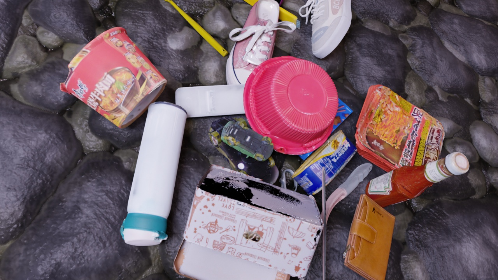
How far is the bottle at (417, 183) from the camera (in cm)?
62.1
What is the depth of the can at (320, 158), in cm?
65.9
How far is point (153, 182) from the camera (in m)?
0.531
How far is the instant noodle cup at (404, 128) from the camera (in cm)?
72.5
